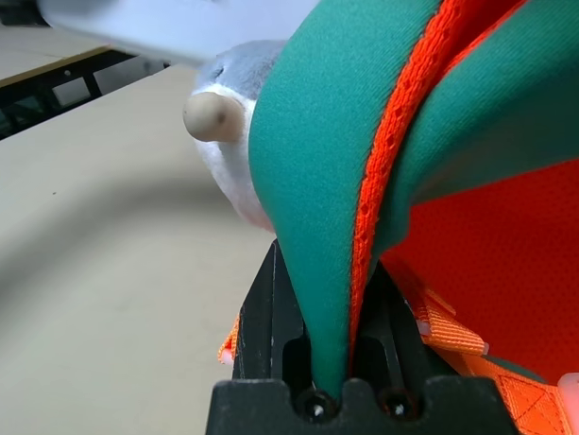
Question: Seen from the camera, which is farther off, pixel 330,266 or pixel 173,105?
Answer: pixel 173,105

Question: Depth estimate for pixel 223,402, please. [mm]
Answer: ~60 millimeters

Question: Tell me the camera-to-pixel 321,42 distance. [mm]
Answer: ~73 millimeters

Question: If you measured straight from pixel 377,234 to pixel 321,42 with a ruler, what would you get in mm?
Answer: ~40 millimeters

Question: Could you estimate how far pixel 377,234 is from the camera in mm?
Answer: ~77 millimeters

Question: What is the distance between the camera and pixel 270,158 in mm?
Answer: ~84 millimeters

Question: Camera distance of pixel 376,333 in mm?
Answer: ~76 millimeters

